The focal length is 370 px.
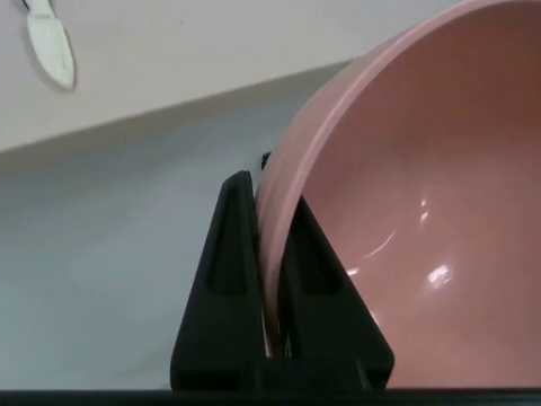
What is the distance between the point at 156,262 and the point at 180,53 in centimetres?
21.8

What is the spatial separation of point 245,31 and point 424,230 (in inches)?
9.99

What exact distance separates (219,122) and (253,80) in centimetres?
4.8

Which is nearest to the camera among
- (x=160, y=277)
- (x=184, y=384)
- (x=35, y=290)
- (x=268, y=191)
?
(x=184, y=384)

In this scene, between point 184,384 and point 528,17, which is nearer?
point 184,384

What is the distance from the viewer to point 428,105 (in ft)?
0.468

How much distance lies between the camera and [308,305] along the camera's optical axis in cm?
7.5

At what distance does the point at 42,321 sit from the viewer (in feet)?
1.162

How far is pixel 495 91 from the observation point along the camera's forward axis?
0.454 ft

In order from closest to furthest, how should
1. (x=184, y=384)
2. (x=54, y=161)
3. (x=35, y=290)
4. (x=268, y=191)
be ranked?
(x=184, y=384), (x=268, y=191), (x=54, y=161), (x=35, y=290)

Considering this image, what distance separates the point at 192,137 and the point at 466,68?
209 mm

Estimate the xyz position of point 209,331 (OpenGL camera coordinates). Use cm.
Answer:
(-1.2, -2.5, -6.9)

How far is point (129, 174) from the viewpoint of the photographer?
11.18 inches

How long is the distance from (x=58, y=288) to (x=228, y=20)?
0.305m

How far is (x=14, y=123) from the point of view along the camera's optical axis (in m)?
0.210

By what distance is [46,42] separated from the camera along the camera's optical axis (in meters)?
0.273

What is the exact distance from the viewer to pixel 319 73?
30.4cm

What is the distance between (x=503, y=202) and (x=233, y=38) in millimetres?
250

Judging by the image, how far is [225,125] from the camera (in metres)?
0.307

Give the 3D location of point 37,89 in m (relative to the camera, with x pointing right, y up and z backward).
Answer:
(-0.161, 0.079, -0.237)

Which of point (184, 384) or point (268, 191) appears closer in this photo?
point (184, 384)

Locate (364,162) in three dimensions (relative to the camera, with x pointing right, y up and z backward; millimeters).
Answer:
(37, 16, -151)

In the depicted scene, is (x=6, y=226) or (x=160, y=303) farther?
(x=160, y=303)
